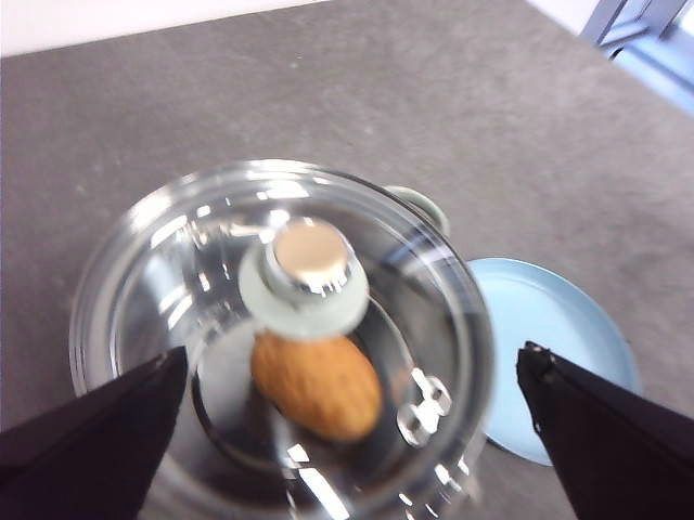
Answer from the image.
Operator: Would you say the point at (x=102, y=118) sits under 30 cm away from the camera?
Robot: No
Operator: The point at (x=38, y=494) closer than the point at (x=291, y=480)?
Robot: Yes
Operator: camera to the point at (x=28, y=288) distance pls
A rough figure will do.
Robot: 42 cm
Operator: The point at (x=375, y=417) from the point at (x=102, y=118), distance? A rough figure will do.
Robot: 45 cm
